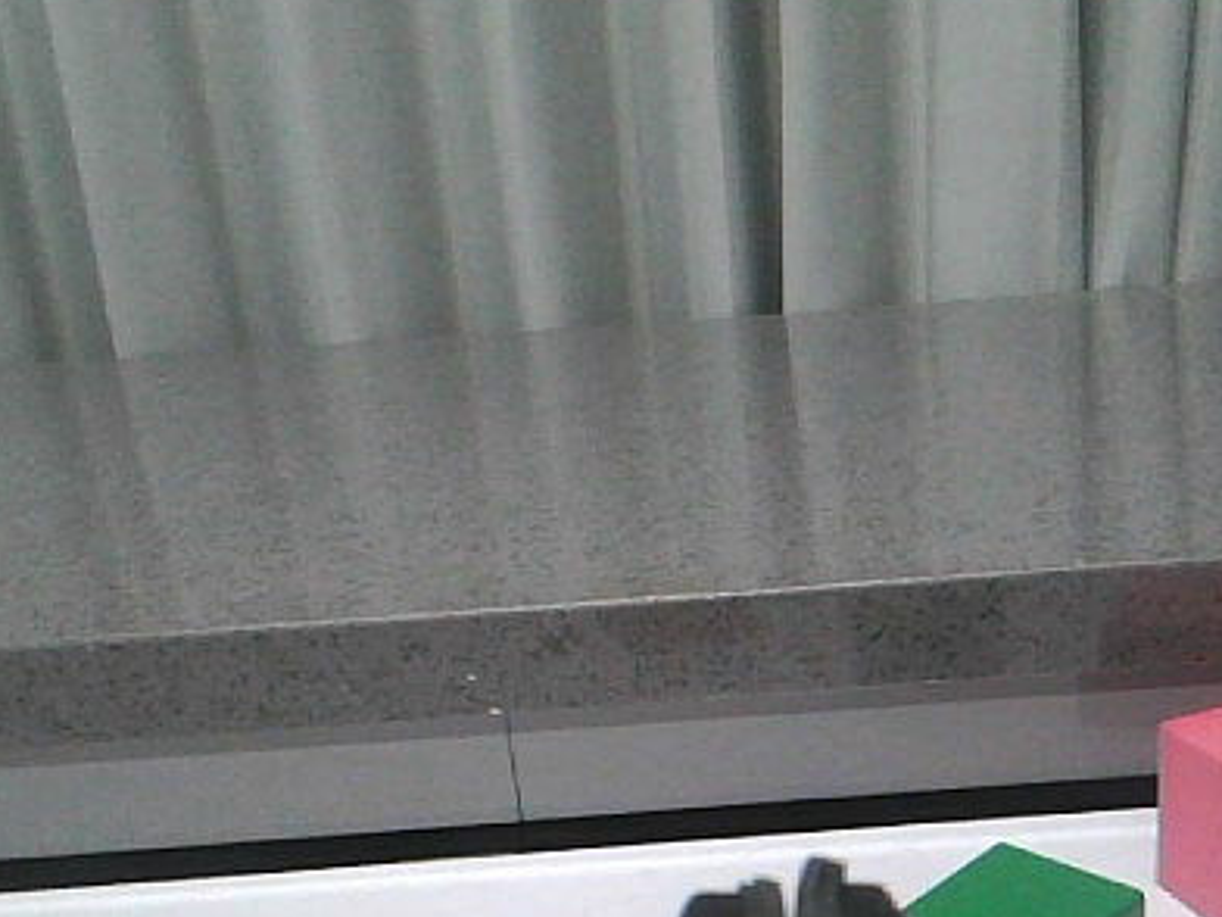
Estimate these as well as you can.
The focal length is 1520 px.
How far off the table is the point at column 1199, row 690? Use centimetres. 4.5 cm.
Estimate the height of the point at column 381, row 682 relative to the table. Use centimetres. 7.2 cm.
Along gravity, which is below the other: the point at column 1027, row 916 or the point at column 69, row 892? The point at column 69, row 892.
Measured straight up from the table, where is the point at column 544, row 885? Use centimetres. 0.0 cm.
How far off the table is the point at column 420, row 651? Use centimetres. 8.3 cm.
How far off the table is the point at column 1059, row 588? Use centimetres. 8.9 cm.
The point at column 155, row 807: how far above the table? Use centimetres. 3.0 cm.
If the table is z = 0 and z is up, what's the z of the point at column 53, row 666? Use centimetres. 8.8 cm.
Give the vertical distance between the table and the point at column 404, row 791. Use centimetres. 2.8 cm.
